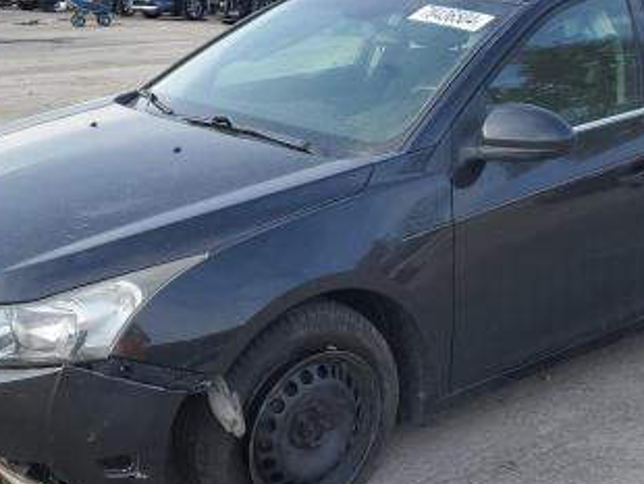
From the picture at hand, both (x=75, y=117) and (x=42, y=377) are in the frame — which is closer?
(x=42, y=377)

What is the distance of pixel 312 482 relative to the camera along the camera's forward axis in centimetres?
354

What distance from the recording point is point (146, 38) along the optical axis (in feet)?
76.8

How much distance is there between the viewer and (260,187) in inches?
135

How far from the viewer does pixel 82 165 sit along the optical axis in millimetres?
3827

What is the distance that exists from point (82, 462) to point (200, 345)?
1.45 ft

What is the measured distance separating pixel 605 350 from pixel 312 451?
1.85 m

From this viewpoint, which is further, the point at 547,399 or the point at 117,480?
the point at 547,399

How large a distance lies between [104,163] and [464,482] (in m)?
1.62

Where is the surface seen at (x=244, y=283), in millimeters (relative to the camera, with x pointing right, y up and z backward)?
(-220, -117, -3186)

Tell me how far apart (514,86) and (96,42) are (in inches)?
752

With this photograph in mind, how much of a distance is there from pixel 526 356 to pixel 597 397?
1.86 feet

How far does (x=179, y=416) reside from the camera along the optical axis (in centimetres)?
329

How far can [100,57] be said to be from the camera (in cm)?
1875

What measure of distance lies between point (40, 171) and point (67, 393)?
107 centimetres

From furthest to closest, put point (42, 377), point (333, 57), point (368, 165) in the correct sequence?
point (333, 57), point (368, 165), point (42, 377)

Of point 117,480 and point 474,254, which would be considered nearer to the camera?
point 117,480

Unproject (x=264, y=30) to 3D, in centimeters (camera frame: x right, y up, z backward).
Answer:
(-24, 91, -480)

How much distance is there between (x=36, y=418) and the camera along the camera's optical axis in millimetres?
3025

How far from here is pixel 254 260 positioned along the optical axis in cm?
322

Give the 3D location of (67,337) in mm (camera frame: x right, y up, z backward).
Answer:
(-684, -257, -3050)

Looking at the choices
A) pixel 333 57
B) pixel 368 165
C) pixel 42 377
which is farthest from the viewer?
pixel 333 57

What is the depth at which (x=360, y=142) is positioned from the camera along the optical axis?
12.3ft
